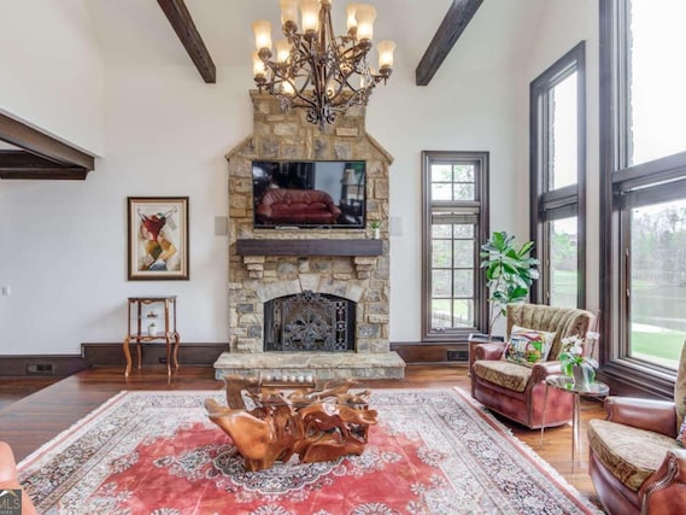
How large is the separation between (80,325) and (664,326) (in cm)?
653

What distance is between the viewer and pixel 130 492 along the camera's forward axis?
2.31m

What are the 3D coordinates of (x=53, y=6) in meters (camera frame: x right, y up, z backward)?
(-3.06, 2.65, -3.92)

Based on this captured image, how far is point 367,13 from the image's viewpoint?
253cm

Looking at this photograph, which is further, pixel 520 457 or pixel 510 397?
pixel 510 397

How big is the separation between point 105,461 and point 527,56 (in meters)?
6.44

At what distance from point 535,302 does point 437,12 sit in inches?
151

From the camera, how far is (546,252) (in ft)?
16.4

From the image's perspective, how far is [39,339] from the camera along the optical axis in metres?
4.93

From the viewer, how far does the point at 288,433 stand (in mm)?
2551

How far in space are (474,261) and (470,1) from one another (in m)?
3.07

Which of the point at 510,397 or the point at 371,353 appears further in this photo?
the point at 371,353

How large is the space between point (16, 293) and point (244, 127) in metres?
3.73

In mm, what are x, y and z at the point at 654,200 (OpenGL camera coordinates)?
(2734, 499, -3448)

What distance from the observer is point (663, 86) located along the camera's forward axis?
134 inches

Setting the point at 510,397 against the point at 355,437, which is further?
the point at 510,397

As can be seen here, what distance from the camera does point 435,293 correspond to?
5.34 metres

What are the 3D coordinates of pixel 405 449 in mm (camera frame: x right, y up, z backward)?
(467, -1441, -2877)

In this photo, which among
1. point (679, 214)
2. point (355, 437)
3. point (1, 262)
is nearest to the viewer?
point (355, 437)

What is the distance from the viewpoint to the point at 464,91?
17.4 feet

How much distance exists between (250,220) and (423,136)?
2612 mm

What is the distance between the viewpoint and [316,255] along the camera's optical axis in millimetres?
4889

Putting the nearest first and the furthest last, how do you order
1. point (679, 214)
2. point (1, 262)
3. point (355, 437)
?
point (355, 437), point (679, 214), point (1, 262)
